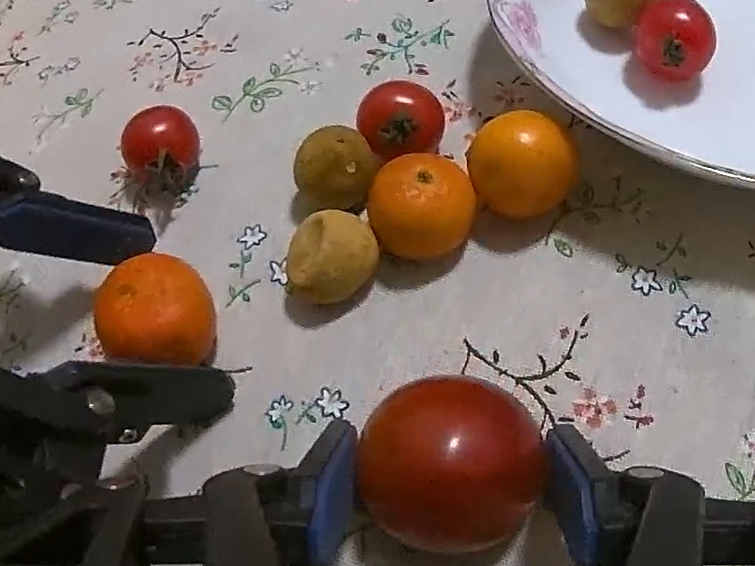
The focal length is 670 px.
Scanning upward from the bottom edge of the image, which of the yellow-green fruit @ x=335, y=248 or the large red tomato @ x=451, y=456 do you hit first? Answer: The large red tomato
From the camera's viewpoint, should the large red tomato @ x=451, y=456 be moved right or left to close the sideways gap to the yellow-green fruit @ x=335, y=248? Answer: Left
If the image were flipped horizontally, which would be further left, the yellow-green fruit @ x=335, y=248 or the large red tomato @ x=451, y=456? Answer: The large red tomato
